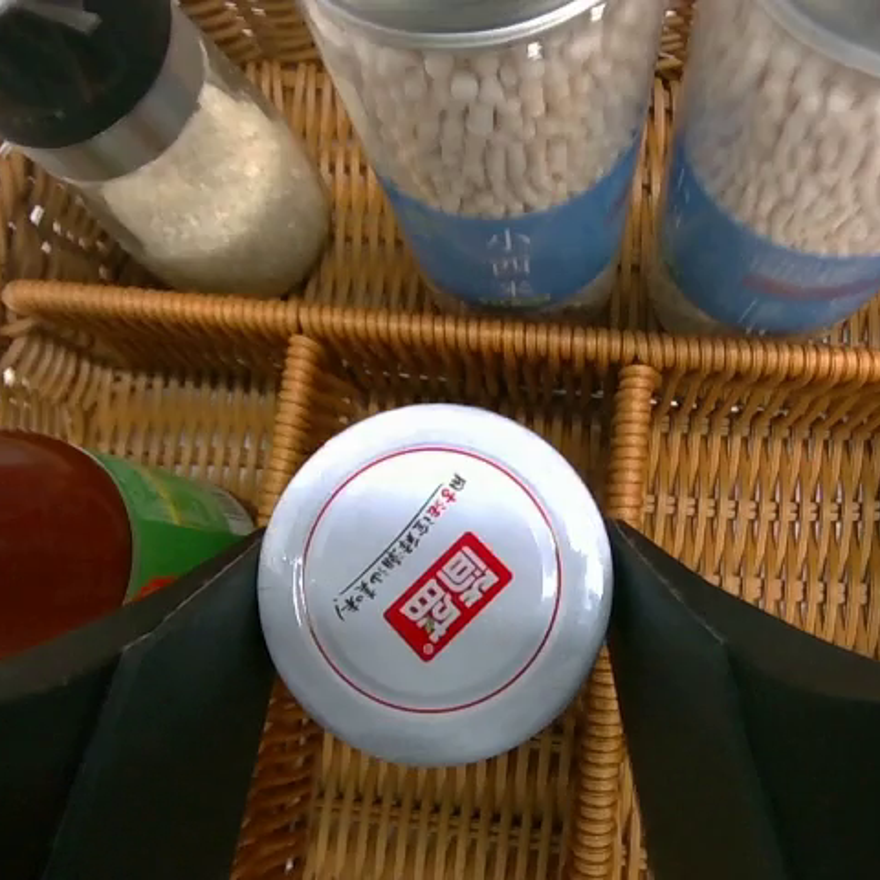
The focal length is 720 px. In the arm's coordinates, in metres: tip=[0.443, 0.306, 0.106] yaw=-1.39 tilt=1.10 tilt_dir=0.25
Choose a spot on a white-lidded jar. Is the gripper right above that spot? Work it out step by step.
White-lidded jar: pixel (435, 624)
Going straight down, the gripper lands at: (442, 539)
Offset right in the image ~ 0.005 m
Offset up in the image ~ -0.016 m
Image right, in the arm's axes = (cos(yaw), sin(yaw)) = (cos(-1.39), sin(-1.39)) = (0.180, -0.984)
Image up, in the arm's axes = (-sin(yaw), cos(yaw)) = (0.984, 0.180)
Move = offset right * image right + offset up * image up = 0.005 * (0.180, -0.984) + (-0.016) * (0.984, 0.180) = (-0.015, -0.008) m
Goal = tip + move = (0.443, 0.306) + (-0.015, -0.008) = (0.428, 0.298) m
Distance to move = sqrt((-0.015)**2 + (-0.008)**2) = 0.017 m
Lined up (within 0.02 m)? 0.017 < 0.02, so yes
